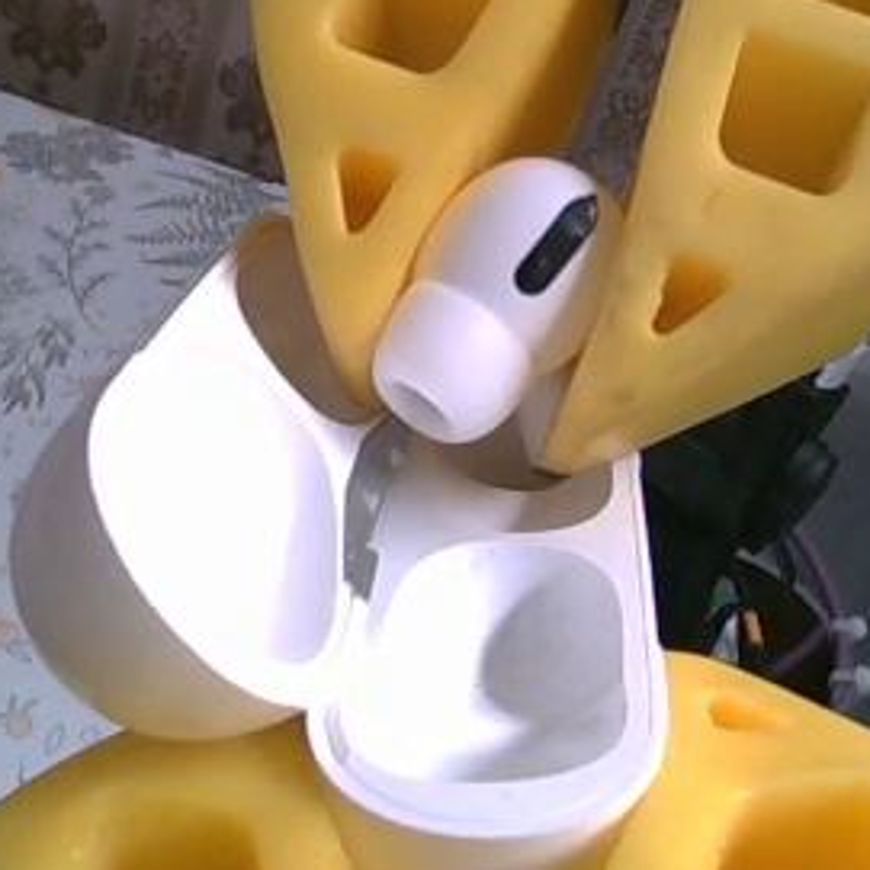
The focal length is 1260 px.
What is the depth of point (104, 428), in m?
0.07
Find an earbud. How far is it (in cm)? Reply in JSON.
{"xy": [495, 313], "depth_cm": 9.1}
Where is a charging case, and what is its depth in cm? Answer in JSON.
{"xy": [239, 553], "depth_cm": 7.2}
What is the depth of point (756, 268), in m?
0.09
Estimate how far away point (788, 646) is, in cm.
55.3
